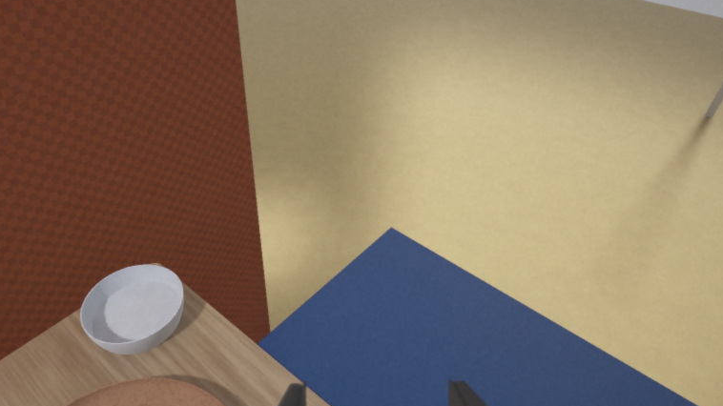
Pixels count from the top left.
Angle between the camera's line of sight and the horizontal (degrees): 41
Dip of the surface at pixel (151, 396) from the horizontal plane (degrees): 30
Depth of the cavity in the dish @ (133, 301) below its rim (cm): 2.4
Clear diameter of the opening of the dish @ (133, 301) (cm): 10.6
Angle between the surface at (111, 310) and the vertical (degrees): 90
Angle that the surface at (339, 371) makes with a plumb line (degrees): 90
